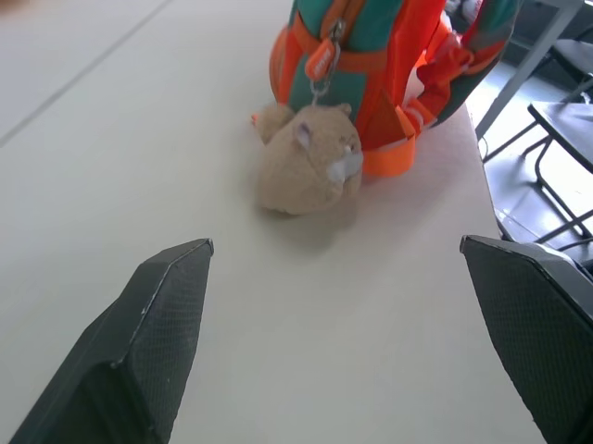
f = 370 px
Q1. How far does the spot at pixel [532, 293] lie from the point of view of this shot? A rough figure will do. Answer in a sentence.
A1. The spot at pixel [532, 293] sits 3 inches from the camera.

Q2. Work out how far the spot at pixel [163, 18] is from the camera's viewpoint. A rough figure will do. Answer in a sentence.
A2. The camera is separated from the spot at pixel [163, 18] by 16 inches.

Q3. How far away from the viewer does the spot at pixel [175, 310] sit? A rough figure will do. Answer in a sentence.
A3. From the lens, the spot at pixel [175, 310] is about 3 inches away.

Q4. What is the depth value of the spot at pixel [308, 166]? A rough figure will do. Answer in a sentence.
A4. The spot at pixel [308, 166] is at a depth of 9 inches.

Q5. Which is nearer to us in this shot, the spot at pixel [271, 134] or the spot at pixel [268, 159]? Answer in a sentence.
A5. Weighing the spot at pixel [271, 134] against the spot at pixel [268, 159] for camera distance, the nearer is the spot at pixel [268, 159].

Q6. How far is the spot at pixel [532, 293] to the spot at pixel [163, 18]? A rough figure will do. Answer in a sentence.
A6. The distance separating the spot at pixel [532, 293] and the spot at pixel [163, 18] is roughly 18 inches.

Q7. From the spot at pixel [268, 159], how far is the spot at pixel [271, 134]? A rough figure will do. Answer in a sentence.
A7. The spot at pixel [271, 134] lies at a distance from the spot at pixel [268, 159] of about 2 inches.

